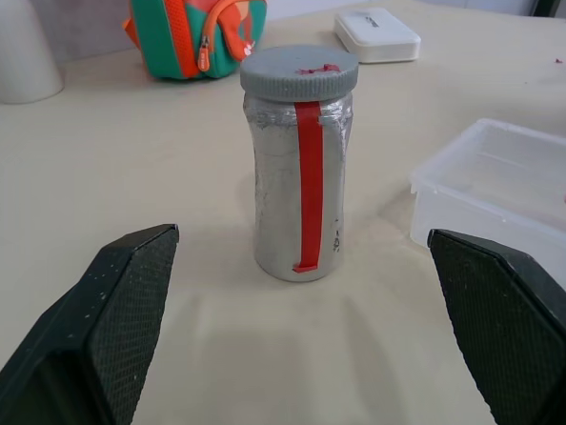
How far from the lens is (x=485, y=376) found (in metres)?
0.076

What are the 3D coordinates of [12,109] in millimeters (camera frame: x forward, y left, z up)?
(432, 319, 123)

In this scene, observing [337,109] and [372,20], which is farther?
[372,20]

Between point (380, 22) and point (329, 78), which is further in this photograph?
point (380, 22)

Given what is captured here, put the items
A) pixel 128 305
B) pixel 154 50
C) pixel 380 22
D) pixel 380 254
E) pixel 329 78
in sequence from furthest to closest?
pixel 380 22 → pixel 154 50 → pixel 380 254 → pixel 329 78 → pixel 128 305

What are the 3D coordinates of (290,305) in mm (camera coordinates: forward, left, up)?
(193, -3, -48)

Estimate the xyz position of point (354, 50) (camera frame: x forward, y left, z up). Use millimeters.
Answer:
(513, -98, 221)

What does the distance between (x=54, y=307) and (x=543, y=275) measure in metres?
0.087

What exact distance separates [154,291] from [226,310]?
0.357ft

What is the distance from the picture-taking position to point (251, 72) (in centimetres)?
15.6

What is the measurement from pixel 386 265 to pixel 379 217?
1.61 inches

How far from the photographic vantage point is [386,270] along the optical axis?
210 millimetres

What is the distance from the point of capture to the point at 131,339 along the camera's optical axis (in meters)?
0.070

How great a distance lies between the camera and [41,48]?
0.432 m

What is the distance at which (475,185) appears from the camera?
0.272 m

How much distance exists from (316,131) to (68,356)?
0.127 meters

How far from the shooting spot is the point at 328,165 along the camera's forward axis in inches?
6.70

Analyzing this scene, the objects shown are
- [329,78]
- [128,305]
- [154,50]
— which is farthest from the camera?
[154,50]

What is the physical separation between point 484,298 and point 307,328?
116 millimetres

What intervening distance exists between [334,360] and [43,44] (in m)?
0.487

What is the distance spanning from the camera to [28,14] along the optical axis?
0.412 m

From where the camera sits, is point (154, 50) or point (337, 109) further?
point (154, 50)

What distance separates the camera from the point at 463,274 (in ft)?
0.280
